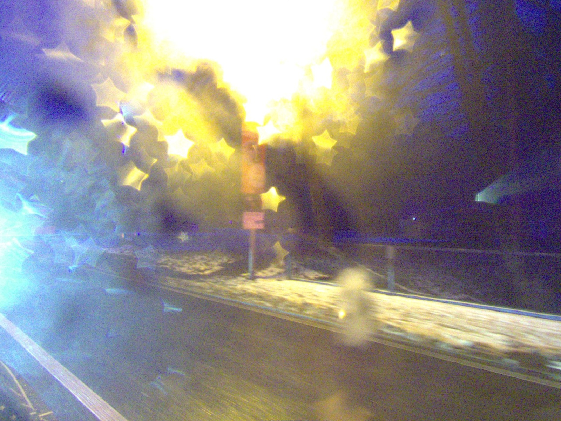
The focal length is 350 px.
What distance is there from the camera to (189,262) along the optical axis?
1185 centimetres

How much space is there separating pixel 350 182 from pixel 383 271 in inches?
1446

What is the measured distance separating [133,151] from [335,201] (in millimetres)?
68899

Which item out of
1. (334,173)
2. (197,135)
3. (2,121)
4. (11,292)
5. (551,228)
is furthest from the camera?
(2,121)

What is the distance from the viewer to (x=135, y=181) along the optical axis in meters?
73.3

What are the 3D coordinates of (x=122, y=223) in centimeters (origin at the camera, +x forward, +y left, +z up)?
(5272, 2328, -181)

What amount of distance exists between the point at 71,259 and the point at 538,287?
1847 centimetres

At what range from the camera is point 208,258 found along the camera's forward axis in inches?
495

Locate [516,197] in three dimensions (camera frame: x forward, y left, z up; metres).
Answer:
(10.97, -7.63, 0.40)

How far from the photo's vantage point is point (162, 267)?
1124 centimetres

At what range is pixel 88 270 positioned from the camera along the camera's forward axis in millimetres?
11133

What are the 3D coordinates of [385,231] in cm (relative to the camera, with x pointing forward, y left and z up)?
(4223, -1287, -241)

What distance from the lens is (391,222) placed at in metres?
54.3

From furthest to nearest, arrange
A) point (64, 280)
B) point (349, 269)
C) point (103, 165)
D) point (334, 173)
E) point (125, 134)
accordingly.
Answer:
point (125, 134), point (103, 165), point (334, 173), point (349, 269), point (64, 280)

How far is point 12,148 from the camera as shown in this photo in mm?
40336

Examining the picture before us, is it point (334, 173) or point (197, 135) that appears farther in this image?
point (334, 173)

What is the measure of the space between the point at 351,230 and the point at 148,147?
48.0 metres

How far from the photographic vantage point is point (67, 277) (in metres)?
9.65

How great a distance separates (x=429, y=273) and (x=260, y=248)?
10.1 m

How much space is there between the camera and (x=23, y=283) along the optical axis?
894 cm

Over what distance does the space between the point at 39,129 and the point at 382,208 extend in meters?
40.7

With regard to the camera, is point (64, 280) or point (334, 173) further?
point (334, 173)

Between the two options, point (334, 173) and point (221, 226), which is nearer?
point (334, 173)
